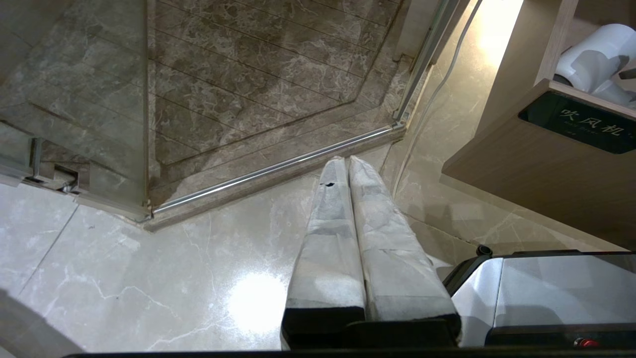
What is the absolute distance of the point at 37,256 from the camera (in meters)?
0.567

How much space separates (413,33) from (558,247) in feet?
1.575

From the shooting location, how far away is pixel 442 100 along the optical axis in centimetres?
68.5

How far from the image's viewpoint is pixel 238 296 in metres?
0.557

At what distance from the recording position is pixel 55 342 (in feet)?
1.732

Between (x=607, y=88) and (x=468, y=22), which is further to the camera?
(x=468, y=22)

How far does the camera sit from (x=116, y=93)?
2.107 ft

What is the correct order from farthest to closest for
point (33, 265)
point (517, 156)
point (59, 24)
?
1. point (59, 24)
2. point (33, 265)
3. point (517, 156)

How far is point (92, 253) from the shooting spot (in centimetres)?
56.9

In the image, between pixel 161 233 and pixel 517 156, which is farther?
pixel 161 233

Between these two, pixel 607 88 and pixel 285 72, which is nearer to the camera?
pixel 607 88

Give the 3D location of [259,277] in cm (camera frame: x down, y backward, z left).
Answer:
(16.4, -56.7, 9.0)

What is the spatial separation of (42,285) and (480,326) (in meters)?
0.674

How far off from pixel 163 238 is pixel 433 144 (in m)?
0.544

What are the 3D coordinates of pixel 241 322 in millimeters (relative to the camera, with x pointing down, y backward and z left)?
(233, -545, 117)

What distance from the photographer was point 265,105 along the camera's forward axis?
2.134 ft

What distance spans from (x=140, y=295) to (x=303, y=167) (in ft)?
1.172

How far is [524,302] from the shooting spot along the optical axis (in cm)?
35.8

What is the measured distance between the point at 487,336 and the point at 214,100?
0.592 metres

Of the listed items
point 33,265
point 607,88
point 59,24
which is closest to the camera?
point 607,88

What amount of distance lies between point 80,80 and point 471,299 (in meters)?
0.777

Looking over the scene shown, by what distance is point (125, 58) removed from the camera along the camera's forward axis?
66.4 centimetres

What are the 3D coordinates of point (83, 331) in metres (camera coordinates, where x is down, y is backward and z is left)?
(0.244, -0.534, 0.373)
